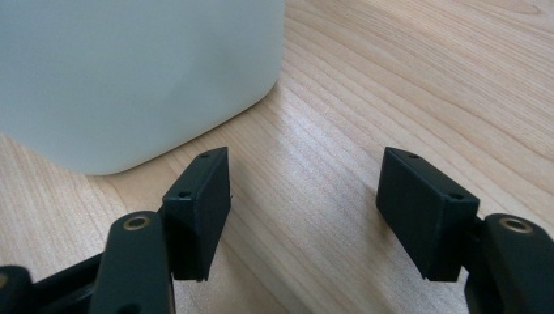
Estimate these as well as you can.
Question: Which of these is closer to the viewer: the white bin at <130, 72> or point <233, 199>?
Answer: white bin at <130, 72>

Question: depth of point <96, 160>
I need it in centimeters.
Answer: 8.8

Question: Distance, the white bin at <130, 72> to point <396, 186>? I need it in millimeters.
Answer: 78

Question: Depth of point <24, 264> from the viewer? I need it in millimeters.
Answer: 99

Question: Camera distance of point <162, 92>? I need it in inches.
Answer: 3.2

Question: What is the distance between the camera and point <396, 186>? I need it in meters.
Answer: 0.083

